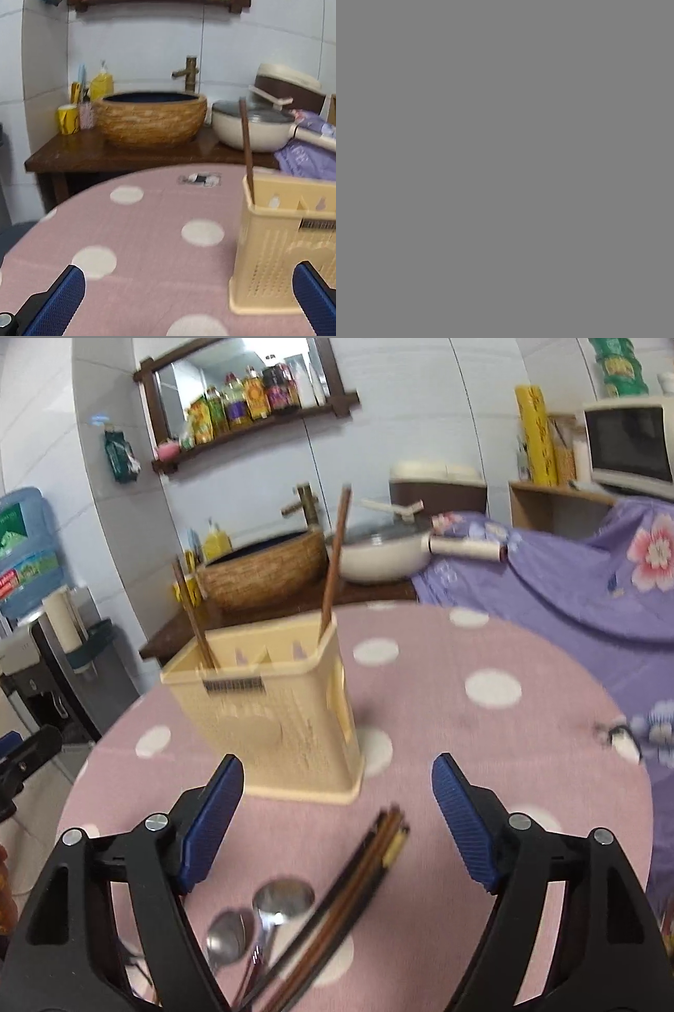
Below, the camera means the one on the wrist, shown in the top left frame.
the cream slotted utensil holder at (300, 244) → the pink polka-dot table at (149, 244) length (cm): 24.5
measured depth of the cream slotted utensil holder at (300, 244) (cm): 21.5
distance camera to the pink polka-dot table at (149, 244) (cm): 39.7
